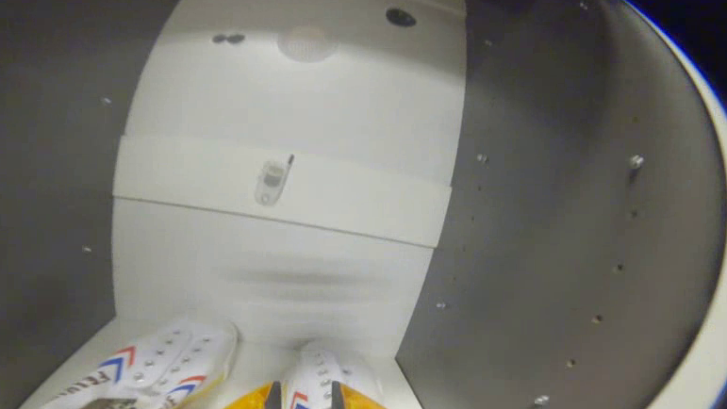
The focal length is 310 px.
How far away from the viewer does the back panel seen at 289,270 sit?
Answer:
About 30.9 centimetres.
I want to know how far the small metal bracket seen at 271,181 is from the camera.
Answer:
About 29.7 centimetres.
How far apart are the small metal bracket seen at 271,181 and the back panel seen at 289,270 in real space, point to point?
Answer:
About 10.9 centimetres.
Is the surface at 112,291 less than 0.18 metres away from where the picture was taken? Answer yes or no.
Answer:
No.
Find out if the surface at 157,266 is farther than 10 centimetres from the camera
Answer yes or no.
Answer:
Yes.
